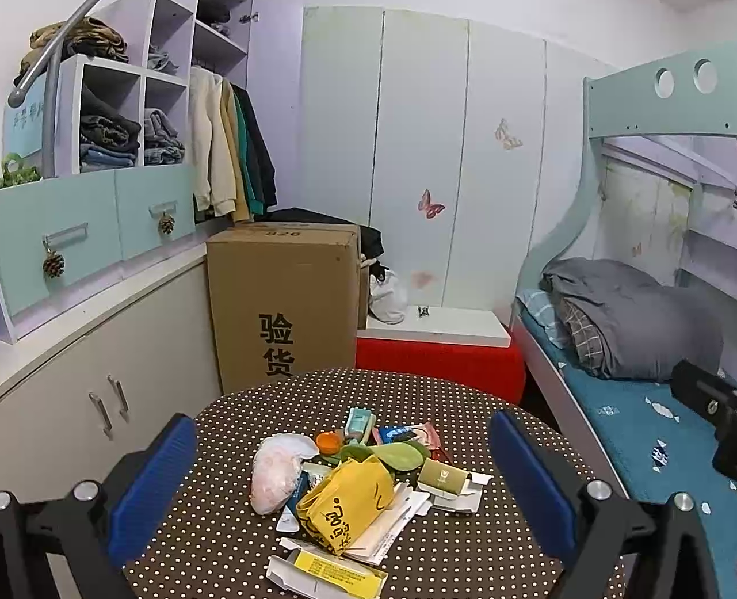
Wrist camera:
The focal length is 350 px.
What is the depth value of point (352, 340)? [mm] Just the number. 1108
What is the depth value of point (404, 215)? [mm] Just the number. 1622
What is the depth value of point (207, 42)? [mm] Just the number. 1041
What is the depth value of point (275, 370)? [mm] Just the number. 1103
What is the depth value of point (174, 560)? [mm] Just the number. 232
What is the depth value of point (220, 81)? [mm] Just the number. 1017
